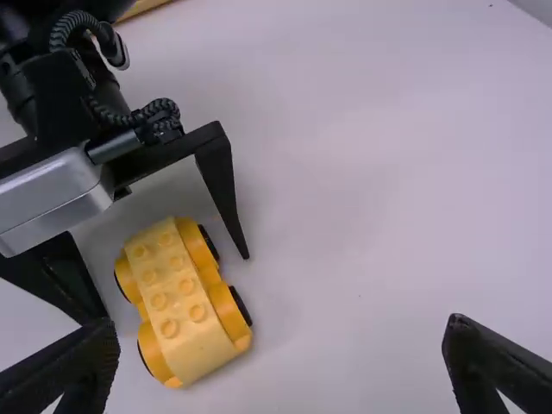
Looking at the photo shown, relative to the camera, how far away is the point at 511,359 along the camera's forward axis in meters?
0.07

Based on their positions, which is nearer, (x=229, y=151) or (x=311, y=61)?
(x=229, y=151)

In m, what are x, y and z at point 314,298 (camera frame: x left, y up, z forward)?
(-0.024, -0.056, 0.216)

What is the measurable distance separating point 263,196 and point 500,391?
0.652 ft

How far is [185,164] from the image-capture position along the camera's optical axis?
0.900ft

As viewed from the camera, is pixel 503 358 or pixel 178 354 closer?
pixel 503 358

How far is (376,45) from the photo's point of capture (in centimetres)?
33.1

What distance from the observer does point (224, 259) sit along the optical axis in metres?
0.23

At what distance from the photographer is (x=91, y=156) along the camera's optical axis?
0.416 feet

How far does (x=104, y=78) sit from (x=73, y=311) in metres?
0.13

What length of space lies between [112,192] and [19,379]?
0.09 m

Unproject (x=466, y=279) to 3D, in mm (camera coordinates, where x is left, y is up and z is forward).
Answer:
(-121, -44, 215)

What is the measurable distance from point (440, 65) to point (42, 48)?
12.17 inches

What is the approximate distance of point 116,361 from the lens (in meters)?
0.10

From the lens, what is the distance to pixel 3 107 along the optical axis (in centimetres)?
31.8

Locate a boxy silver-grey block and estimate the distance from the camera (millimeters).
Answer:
(52,194), 120 millimeters

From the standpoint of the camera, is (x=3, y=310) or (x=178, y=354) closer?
(x=178, y=354)

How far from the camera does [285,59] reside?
32.9cm
